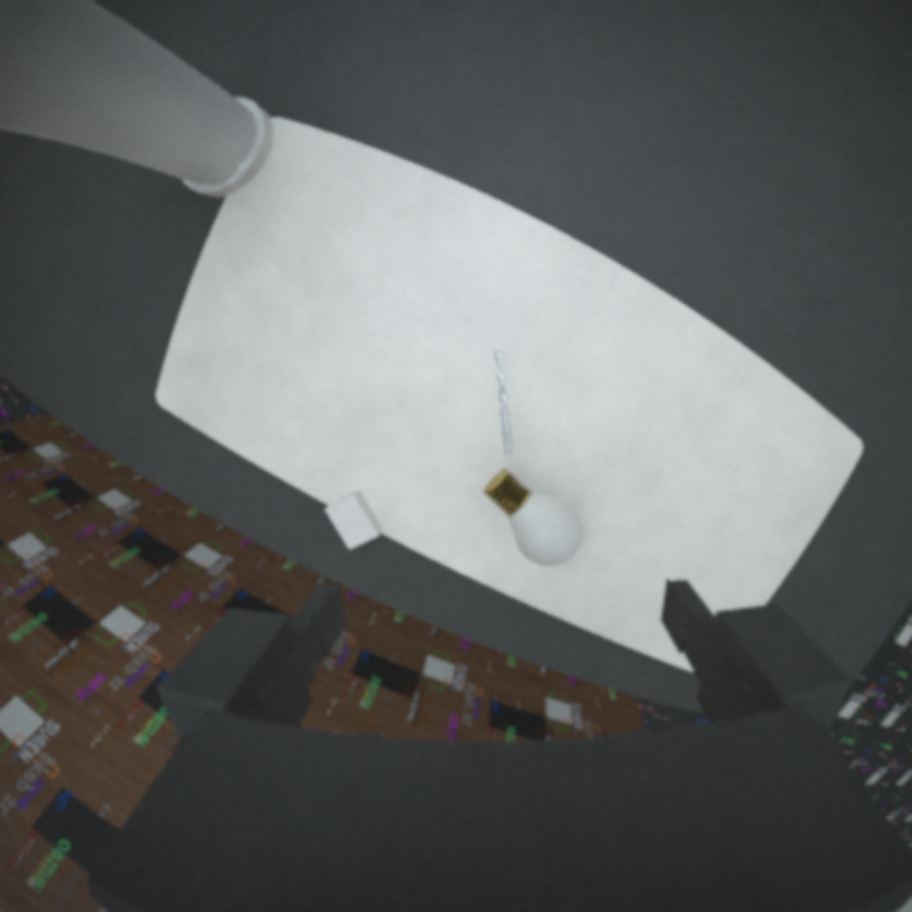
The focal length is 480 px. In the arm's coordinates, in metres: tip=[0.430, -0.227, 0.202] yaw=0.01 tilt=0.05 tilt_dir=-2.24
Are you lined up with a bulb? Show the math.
Bulb: pixel (536, 521)
Where the gripper would land: (511, 419)
Error right in the image ≈ 0.018 m
Error up in the image ≈ -0.064 m
Image right, in the arm's axes = (cos(yaw), sin(yaw)) = (cos(0.01), sin(0.01)) = (1.000, 0.010)
Image up, in the arm's axes = (-sin(yaw), cos(yaw)) = (-0.010, 1.000)
Move = error right × image right + error up × image up = 0.018 × (1.000, 0.010) + (-0.064) × (-0.010, 1.000) = (0.019, -0.064) m
New position = tip + move = (0.430, -0.227) + (0.019, -0.064) = (0.449, -0.291) m
Distance to move = √(0.019² + (-0.064)²) = 0.067 m
Lined up (within 0.02 m)? 0.067 ≥ 0.02, so no
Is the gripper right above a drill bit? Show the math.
Drill bit: pixel (504, 409)
Where the gripper would land: (511, 419)
Error right in the image ≈ -0.005 m
Error up in the image ≈ 0.009 m
Image right, in the arm's axes = (cos(yaw), sin(yaw)) = (cos(0.01), sin(0.01)) = (1.000, 0.010)
Image up, in the arm's axes = (-sin(yaw), cos(yaw)) = (-0.010, 1.000)
Move = error right × image right + error up × image up = -0.005 × (1.000, 0.010) + 0.009 × (-0.010, 1.000) = (-0.005, 0.009) m
New position = tip + move = (0.430, -0.227) + (-0.005, 0.009) = (0.425, -0.218) m
Distance to move = √((-0.005)² + 0.009²) = 0.010 m
Lined up (within 0.02 m)? 0.010 < 0.02, so yes
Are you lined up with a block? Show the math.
Block: pixel (353, 519)
Where the gripper would land: (511, 419)
Error right in the image ≈ -0.127 m
Error up in the image ≈ -0.077 m
Image right, in the arm's axes = (cos(yaw), sin(yaw)) = (cos(0.01), sin(0.01)) = (1.000, 0.010)
Image up, in the arm's axes = (-sin(yaw), cos(yaw)) = (-0.010, 1.000)
Move = error right × image right + error up × image up = -0.127 × (1.000, 0.010) + (-0.077) × (-0.010, 1.000) = (-0.126, -0.078) m
New position = tip + move = (0.430, -0.227) + (-0.126, -0.078) = (0.304, -0.305) m
Distance to move = √((-0.126)² + (-0.078)²) = 0.148 m
Lined up (within 0.02 m)? 0.148 ≥ 0.02, so no
